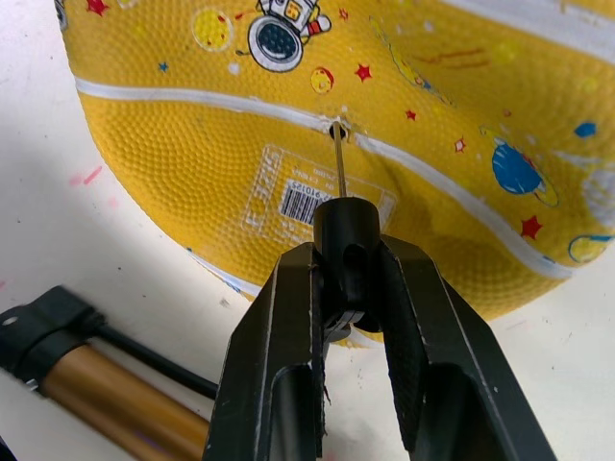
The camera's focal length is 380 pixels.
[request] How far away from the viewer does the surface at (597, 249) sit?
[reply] 3 inches
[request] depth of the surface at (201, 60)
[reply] 5 inches
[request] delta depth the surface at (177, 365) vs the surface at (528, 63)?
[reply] 5 inches
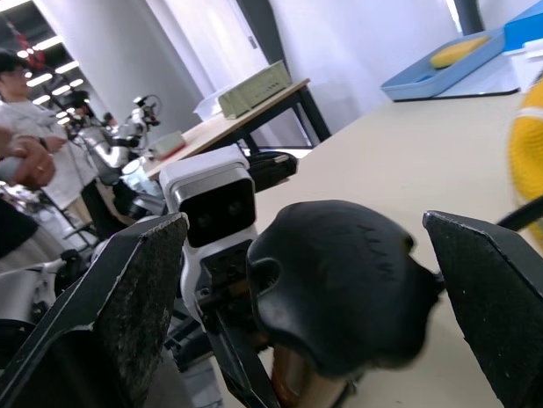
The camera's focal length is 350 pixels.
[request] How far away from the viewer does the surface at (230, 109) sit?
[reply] 58 inches
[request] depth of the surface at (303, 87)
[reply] 56 inches
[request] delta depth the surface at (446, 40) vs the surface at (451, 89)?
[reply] 12 inches
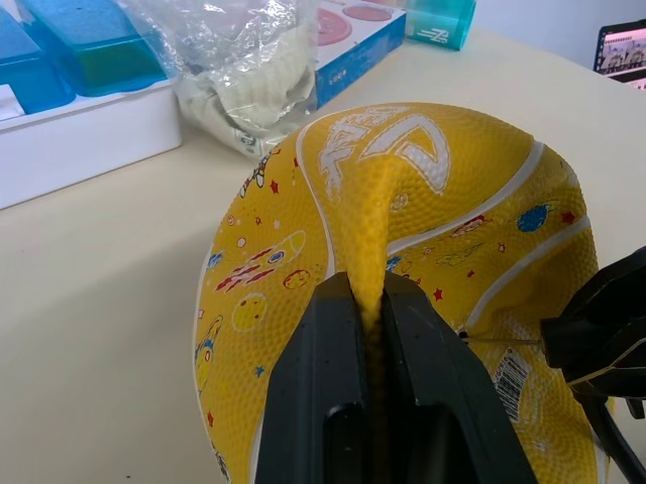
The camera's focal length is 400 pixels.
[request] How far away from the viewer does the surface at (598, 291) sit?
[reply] 5 inches
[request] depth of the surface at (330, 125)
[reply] 5 inches
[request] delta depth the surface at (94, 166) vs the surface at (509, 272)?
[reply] 6 inches
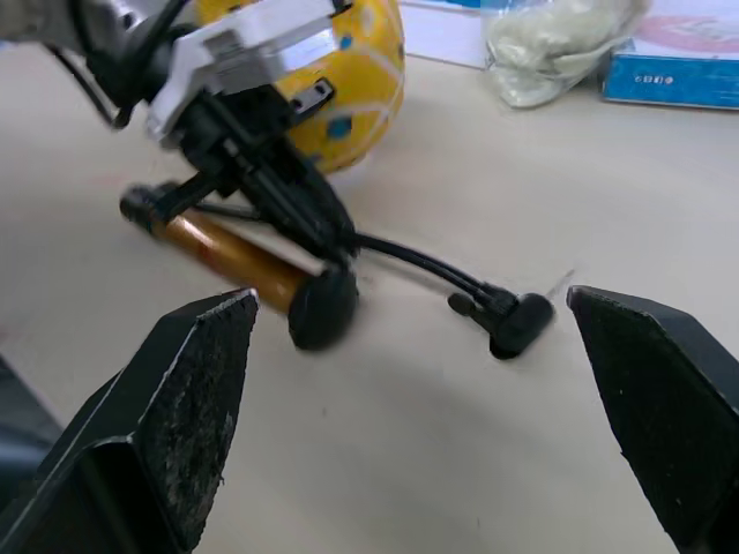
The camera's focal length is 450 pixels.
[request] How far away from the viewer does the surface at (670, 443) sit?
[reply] 3 inches
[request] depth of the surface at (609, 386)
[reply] 3 inches
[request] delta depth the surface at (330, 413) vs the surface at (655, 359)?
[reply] 5 inches
